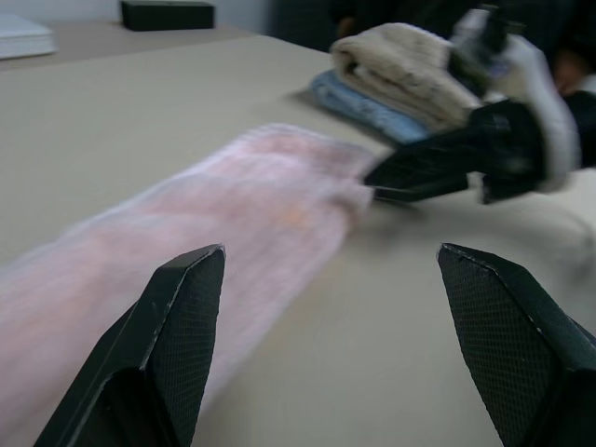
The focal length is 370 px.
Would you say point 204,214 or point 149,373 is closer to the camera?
point 149,373

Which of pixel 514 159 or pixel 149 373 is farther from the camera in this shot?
pixel 514 159

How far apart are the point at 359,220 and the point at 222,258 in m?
0.162

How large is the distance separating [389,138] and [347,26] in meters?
0.613

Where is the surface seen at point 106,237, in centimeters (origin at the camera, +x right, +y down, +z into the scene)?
(-10.0, 0.7, 19.2)

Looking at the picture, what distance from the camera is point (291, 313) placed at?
17.8cm

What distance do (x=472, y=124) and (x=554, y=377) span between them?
0.682ft

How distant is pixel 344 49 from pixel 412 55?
0.080 m

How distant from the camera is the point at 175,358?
0.218ft

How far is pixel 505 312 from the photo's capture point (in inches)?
2.79

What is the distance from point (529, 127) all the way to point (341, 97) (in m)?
0.223

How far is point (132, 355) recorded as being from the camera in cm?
5.8

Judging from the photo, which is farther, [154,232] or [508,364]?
[154,232]

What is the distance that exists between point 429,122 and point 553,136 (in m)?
0.162

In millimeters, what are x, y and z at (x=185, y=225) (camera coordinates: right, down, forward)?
(-62, 1, 202)

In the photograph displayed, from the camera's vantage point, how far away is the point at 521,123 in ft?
0.733

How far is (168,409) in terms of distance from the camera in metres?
0.062

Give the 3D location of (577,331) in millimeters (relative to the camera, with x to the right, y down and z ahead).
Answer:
(47, 18, 61)

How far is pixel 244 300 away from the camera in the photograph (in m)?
0.175

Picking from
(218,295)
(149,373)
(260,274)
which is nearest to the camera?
(149,373)

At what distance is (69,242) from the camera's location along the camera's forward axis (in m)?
0.186

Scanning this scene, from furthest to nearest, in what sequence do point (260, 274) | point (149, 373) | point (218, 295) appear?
point (260, 274) → point (218, 295) → point (149, 373)

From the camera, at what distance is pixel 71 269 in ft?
0.566
